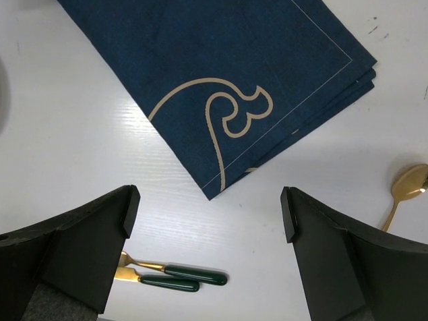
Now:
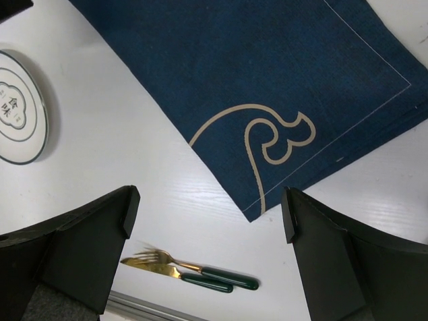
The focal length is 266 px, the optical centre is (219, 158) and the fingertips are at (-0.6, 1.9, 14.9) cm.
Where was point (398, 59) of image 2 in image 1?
[341, 37]
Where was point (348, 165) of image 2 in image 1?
[303, 137]
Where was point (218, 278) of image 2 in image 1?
[183, 275]
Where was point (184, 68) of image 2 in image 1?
[147, 39]
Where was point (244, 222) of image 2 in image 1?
[203, 201]
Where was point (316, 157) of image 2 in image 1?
[273, 129]
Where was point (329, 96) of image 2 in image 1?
[284, 70]
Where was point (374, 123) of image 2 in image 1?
[323, 95]
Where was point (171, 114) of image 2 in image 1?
[131, 86]
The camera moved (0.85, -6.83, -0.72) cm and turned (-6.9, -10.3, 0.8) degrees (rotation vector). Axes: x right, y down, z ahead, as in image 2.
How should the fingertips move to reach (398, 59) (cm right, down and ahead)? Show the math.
Same point in image 1: (341, 37)
Lens distortion: small
With the camera's turn undone = (341, 37) rotated by (6.9, 10.3, -0.8) degrees = (414, -24)
Disparity in y = -24 - 59 = -83 px
Pixels from centre = -24 - 158 = -182 px
Depth = (focal length · move down - pixels from centre · move ahead) / disparity = (266 · (-6.83) - (-182) · (-0.72)) / (-83) = (-1816.78 - 131.04) / (-83) = -1947.82 / (-83) = 23.5 cm
Right of the camera ≈ 16.1 cm
Down from the camera ≈ -8.9 cm
From the fingertips = (right, down, depth) - fingertips = (16.1, -8.9, 23.5) - (-0.6, 1.9, 14.9) = (16.7, -10.8, 8.6) cm
Would the fingertips close on that exact spot? no
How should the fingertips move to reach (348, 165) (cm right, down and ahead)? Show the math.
Same point in image 1: (303, 137)
Lens distortion: small
With the camera's turn undone = (303, 137) rotated by (6.9, 10.3, -0.8) degrees = (361, 100)
Disparity in y = 100 - 165 = -65 px
Pixels from centre = 100 - 158 = -58 px
Depth = (focal length · move down - pixels from centre · move ahead) / disparity = (266 · (-6.83) - (-58) · (-0.72)) / (-65) = (-1816.78 - 41.76) / (-65) = -1858.54 / (-65) = 28.6 cm
Right of the camera ≈ 14.1 cm
Down from the camera ≈ 0.8 cm
From the fingertips = (right, down, depth) - fingertips = (14.1, 0.8, 28.6) - (-0.6, 1.9, 14.9) = (14.7, -1.1, 13.7) cm
Would the fingertips close on that exact spot? no
